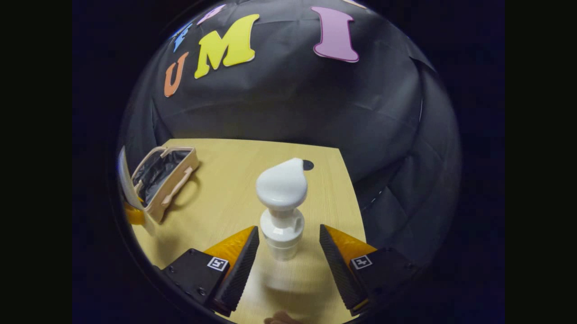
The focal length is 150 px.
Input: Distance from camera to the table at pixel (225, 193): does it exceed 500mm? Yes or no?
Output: no
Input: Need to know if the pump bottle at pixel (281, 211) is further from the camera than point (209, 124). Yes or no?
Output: no
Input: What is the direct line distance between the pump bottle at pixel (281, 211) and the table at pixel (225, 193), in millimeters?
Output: I get 297mm.
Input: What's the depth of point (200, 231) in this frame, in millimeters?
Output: Around 235mm.
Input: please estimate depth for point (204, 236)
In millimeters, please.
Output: Maybe 227mm.
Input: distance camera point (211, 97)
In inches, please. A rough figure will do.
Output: I'd estimate 19in.
